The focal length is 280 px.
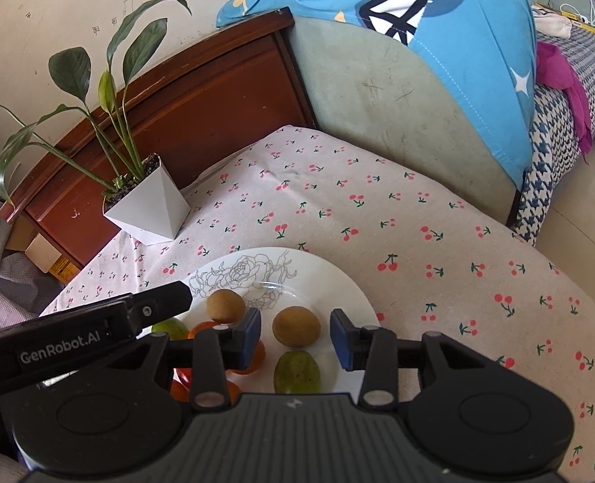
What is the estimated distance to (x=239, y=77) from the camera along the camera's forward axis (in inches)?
13.24

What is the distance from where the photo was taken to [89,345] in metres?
0.083

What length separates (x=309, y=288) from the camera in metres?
0.201

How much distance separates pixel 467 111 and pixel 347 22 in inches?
5.96

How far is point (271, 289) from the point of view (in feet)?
0.713

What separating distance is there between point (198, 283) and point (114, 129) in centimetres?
23.1

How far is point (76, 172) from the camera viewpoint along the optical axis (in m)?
0.286

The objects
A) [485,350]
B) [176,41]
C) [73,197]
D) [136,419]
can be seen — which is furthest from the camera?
[176,41]

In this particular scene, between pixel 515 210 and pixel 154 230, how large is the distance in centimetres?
40.6

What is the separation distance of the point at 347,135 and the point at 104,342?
1.275ft

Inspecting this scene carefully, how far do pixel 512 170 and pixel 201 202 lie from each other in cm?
35.6

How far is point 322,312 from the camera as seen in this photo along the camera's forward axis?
188mm

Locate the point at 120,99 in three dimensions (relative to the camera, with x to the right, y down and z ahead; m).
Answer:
(-0.202, -0.164, 0.253)

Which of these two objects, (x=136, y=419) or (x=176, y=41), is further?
(x=176, y=41)

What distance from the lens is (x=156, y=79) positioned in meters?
0.271

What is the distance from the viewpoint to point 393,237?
0.213m

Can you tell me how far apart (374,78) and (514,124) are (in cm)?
15.6

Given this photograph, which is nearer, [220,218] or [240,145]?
[220,218]

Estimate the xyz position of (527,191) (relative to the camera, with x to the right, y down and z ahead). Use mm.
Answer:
(246, -55, 231)

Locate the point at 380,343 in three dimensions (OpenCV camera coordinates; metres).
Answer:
(0.026, 0.032, 0.084)

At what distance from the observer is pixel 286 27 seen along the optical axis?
326 mm

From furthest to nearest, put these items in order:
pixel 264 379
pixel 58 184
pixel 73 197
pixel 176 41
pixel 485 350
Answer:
pixel 176 41
pixel 73 197
pixel 58 184
pixel 264 379
pixel 485 350

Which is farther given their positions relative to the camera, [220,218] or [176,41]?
[176,41]
